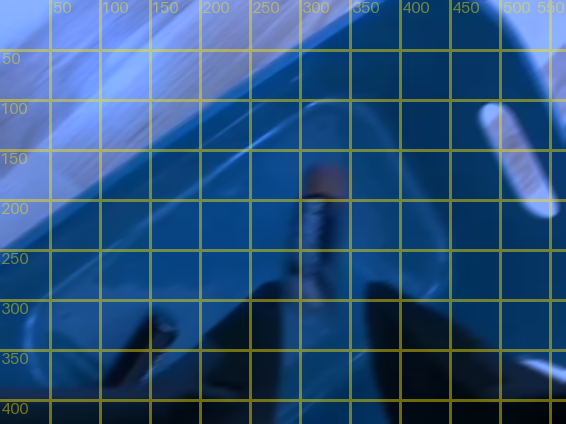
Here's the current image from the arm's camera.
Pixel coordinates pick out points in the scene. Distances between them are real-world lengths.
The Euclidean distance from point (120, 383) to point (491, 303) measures 161 millimeters.
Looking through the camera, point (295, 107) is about 197 millimeters away.
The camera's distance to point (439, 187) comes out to 206 millimeters.
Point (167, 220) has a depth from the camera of 189 millimeters.
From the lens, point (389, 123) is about 204 millimeters away.
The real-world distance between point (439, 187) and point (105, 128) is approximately 149 millimeters.
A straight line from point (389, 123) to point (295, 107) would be 44 millimeters long.
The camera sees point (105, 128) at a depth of 180 millimeters.
